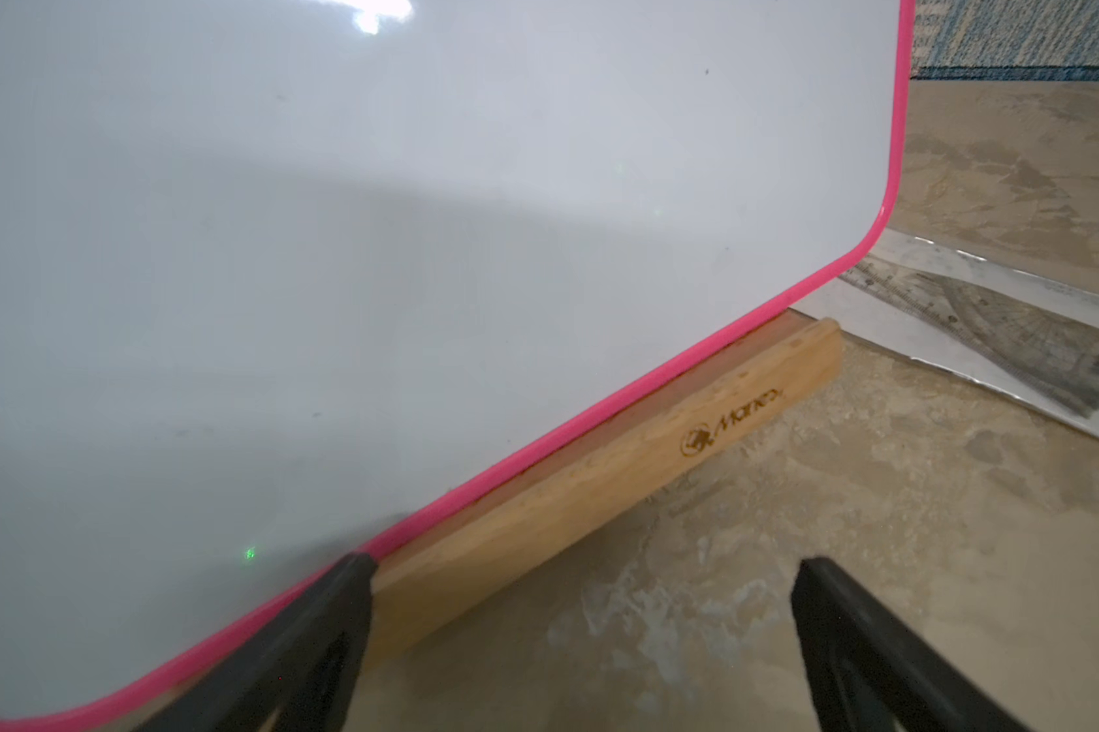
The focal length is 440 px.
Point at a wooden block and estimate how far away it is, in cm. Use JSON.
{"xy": [682, 423], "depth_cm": 11.9}
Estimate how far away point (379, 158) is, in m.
0.080
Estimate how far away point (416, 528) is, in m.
0.110
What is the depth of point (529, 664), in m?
0.137
